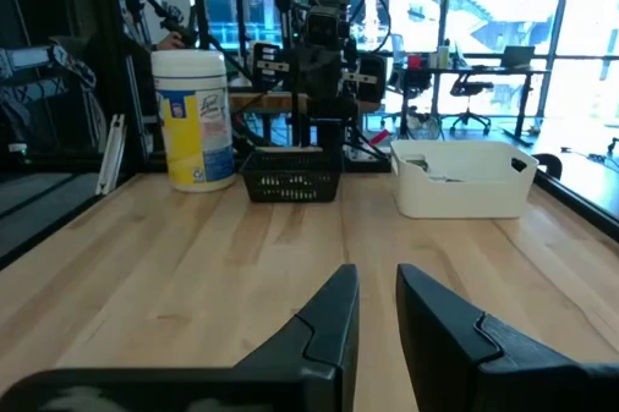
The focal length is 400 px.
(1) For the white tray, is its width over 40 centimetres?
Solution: Nope
